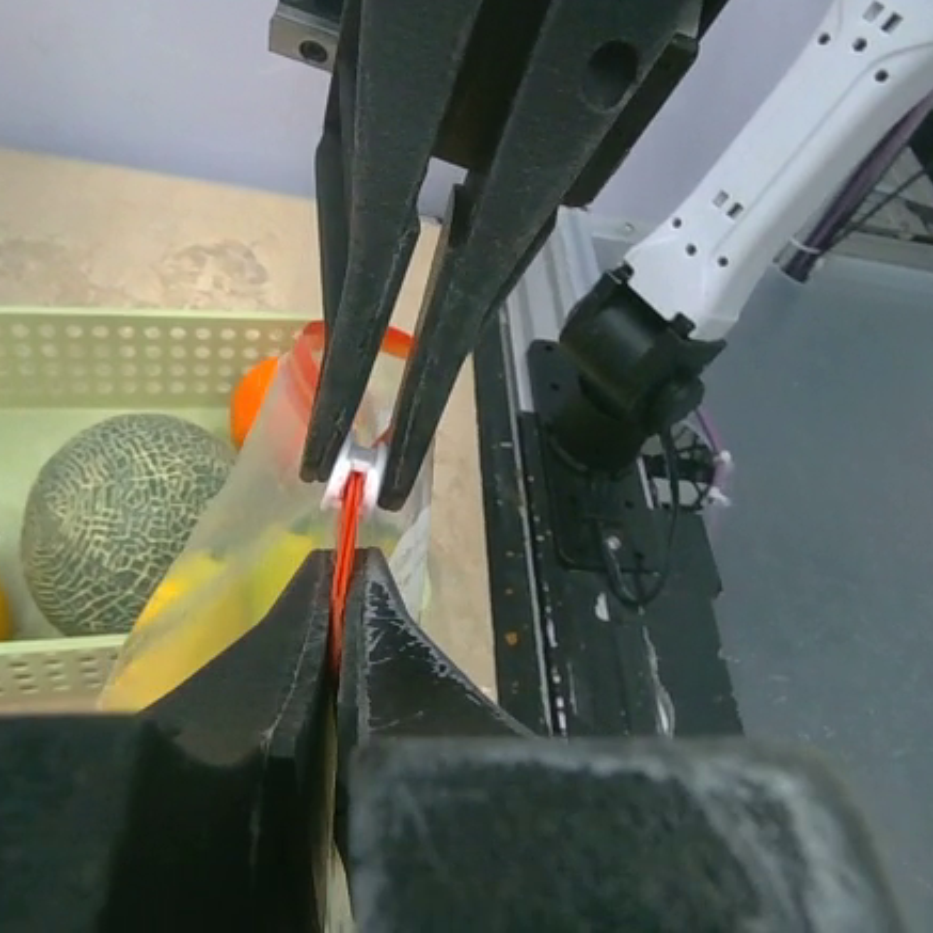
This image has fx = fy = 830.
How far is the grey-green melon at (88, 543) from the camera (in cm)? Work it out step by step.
Physical size ≈ 11.0 cm
Endpoints: (42, 616), (170, 416)
Size in the image = √((170 − 42)² + (616 − 416)²) = 237 px
Distance from the camera = focal length × physical size / size in the image = 830 × 11.0 / 237 = 38.5 cm
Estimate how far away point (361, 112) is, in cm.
12.3
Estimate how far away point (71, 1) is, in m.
0.64
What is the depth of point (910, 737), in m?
0.50
